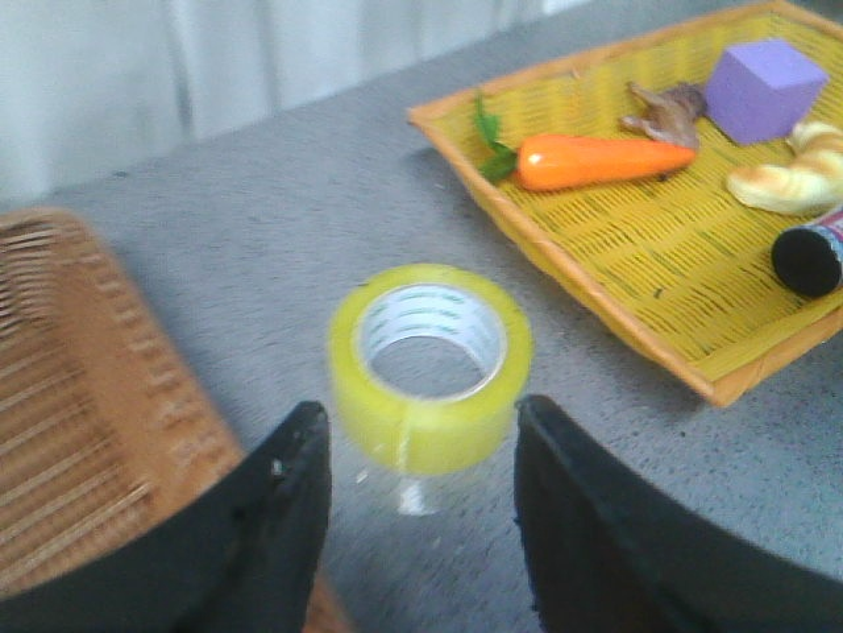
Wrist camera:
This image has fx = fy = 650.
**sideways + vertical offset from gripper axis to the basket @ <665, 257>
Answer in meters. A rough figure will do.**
right: 0.18m and down: 0.07m

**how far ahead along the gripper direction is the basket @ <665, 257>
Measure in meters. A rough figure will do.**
0.34m

